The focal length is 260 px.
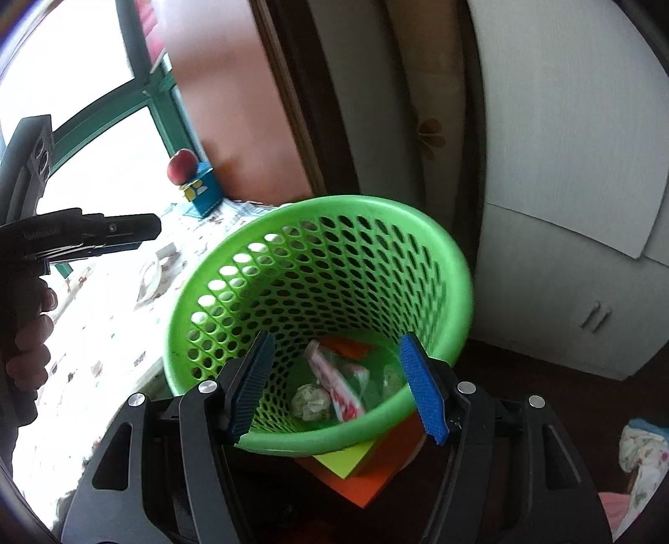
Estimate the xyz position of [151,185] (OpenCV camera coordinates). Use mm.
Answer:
(-697, -319, 746)

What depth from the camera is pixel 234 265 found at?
0.289 metres

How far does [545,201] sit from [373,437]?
17.91 inches

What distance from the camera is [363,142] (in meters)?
0.398

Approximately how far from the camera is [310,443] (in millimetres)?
113

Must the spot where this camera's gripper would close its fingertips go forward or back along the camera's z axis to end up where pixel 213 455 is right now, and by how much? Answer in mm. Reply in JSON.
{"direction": "back", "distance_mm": 83}

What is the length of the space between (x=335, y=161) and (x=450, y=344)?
0.304 m

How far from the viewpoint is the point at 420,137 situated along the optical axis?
492 millimetres

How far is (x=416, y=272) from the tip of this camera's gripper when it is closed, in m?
0.157

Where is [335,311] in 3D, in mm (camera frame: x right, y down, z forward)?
(-2, 64, 400)

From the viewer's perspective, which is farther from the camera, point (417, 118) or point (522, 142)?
point (417, 118)

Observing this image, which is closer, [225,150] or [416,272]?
[416,272]

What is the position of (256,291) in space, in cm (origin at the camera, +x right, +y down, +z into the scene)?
(-10.4, 2.7, 32.2)

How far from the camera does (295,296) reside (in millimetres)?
364

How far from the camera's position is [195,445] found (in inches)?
1.86

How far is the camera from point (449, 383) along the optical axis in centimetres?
7.7

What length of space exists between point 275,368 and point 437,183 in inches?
20.74

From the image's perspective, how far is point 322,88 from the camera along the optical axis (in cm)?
28.7

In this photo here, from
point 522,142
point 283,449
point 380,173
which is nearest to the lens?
point 283,449

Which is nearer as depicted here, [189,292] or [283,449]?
[283,449]

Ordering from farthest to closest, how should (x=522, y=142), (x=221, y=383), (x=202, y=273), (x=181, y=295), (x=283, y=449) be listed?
(x=522, y=142)
(x=202, y=273)
(x=181, y=295)
(x=283, y=449)
(x=221, y=383)

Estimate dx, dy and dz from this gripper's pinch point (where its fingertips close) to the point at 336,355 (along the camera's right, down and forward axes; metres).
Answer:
(-0.002, 0.076, 0.200)

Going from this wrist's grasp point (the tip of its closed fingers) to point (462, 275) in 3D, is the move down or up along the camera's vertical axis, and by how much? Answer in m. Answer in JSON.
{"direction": "up", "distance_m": 0.033}

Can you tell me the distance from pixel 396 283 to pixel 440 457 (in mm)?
592

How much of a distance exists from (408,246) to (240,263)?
0.194 m

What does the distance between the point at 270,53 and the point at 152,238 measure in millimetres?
258

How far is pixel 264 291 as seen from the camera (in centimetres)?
33.4
